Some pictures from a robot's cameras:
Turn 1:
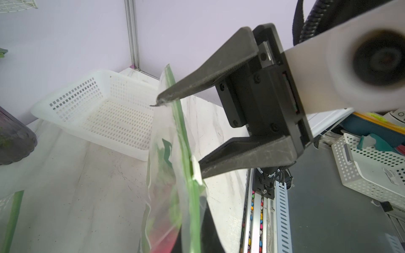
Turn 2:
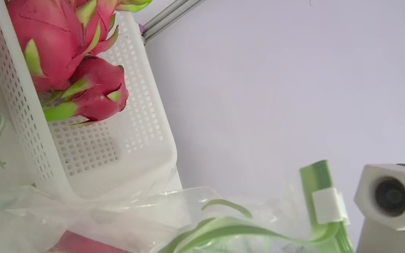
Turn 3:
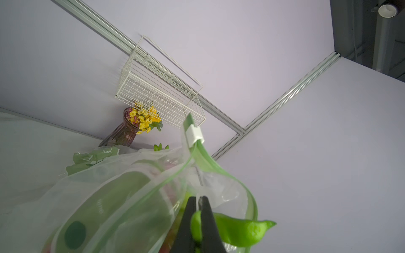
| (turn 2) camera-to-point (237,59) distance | 69 centimetres |
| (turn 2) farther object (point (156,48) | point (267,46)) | point (156,48) |
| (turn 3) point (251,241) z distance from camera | 8 centimetres |
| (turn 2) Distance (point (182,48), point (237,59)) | 16 centimetres |
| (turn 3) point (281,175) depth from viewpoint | 67 centimetres |
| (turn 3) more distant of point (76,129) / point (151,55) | point (76,129) |
